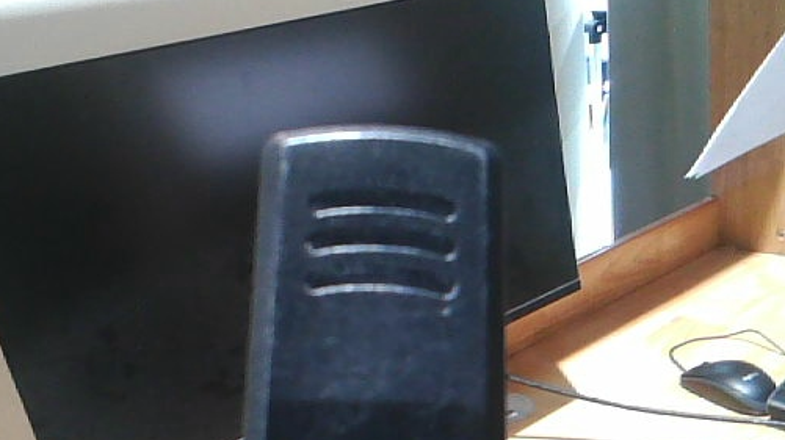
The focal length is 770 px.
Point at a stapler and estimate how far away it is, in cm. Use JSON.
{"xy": [375, 353], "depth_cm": 9.7}
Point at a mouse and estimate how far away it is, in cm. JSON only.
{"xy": [727, 385], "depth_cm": 80.0}
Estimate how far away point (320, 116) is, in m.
0.642
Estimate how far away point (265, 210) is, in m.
0.102
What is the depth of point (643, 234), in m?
1.095
